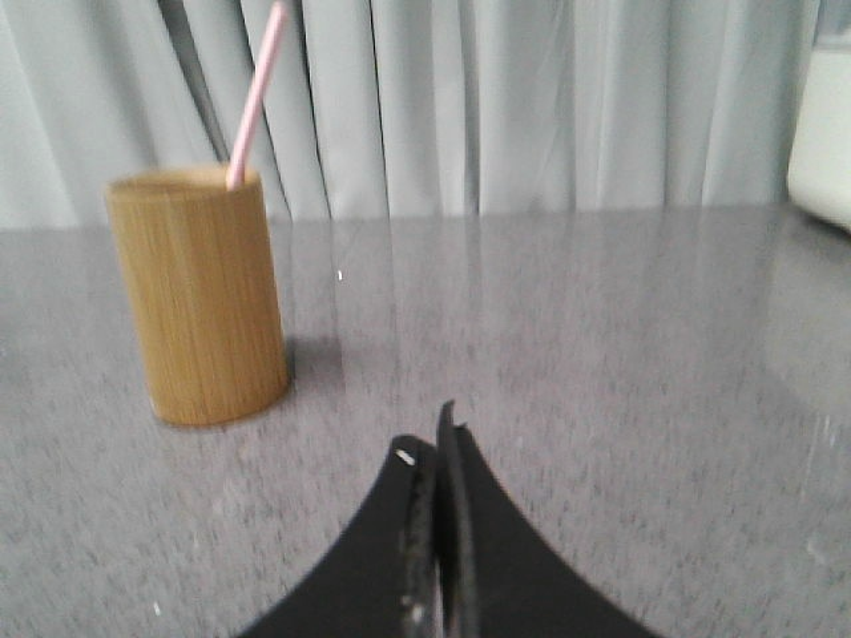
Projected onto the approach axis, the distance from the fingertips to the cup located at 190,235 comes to 225 mm.
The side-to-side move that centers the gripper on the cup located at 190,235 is 121 mm left.
